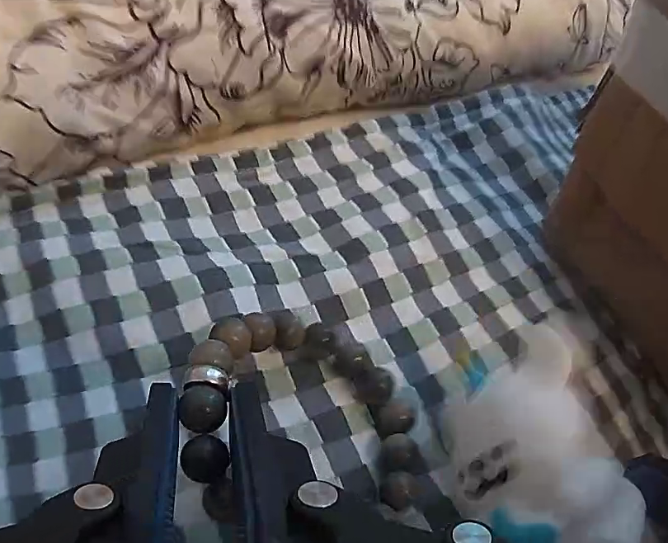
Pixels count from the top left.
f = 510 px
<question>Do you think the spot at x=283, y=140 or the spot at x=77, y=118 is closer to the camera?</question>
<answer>spot at x=77, y=118</answer>
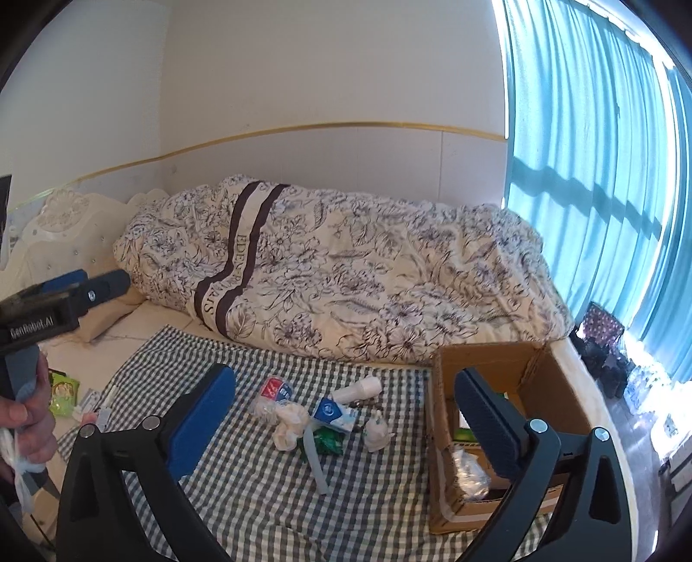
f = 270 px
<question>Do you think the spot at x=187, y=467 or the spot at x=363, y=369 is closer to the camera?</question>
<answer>spot at x=187, y=467</answer>
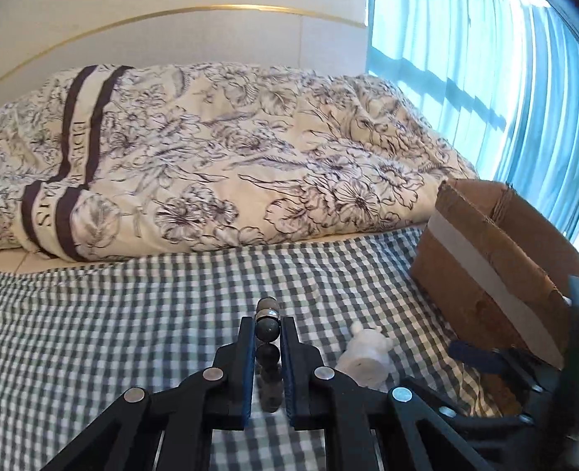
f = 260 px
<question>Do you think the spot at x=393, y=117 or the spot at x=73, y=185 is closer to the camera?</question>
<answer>spot at x=73, y=185</answer>
